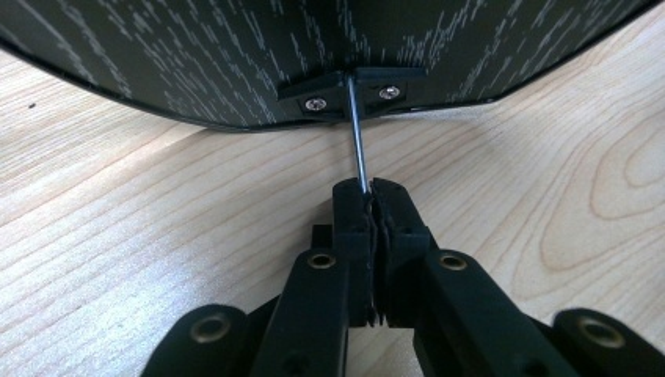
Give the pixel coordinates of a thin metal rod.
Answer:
(356,134)

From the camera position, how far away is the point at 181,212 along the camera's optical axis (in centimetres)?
11.6

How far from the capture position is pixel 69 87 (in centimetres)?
14.8

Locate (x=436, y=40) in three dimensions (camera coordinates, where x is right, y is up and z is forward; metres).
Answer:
(0.026, 0.038, 0.087)

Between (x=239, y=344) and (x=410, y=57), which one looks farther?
(x=410, y=57)

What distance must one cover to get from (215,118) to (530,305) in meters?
0.117

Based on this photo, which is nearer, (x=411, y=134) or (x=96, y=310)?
(x=96, y=310)

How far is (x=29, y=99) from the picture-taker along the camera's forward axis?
144 millimetres

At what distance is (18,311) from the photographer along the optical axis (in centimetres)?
9.9

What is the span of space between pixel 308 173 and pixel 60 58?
7.6 cm

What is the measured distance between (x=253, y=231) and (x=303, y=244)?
1.7 cm

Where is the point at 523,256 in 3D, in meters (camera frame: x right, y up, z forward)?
(0.061, -0.022, 0.109)

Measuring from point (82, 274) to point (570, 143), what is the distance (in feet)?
0.588

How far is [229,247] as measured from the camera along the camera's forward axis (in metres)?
0.110

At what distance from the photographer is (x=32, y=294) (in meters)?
0.101

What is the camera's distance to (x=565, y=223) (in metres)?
0.115

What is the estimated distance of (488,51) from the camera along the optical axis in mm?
93

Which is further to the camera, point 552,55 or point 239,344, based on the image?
point 552,55

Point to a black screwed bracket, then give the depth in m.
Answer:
(331, 95), 0.086 m
